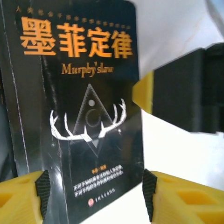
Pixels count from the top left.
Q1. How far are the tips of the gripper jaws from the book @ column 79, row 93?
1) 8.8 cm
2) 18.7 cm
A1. 1) 8.8 cm

